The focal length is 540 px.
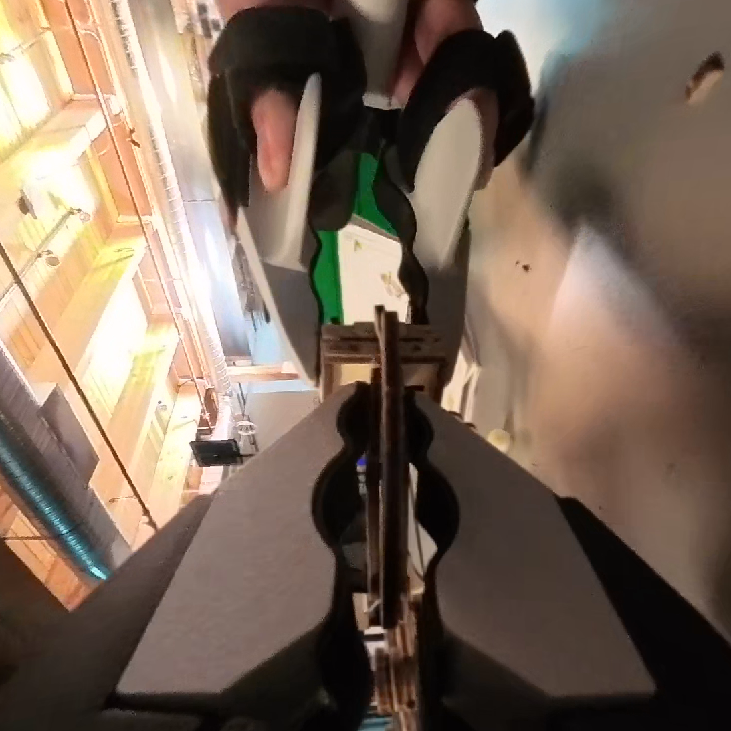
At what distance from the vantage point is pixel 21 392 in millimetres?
3070

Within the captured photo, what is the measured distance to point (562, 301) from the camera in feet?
0.52

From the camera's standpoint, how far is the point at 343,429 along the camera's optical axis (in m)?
0.11

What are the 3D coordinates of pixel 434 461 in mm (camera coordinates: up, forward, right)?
(-20, 102, 14)

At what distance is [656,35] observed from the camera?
0.11 m

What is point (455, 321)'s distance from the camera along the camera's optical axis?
0.593 ft

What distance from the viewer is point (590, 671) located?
60 millimetres

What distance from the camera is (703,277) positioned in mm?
94

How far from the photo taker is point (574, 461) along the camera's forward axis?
149 millimetres

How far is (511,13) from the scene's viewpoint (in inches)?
8.31
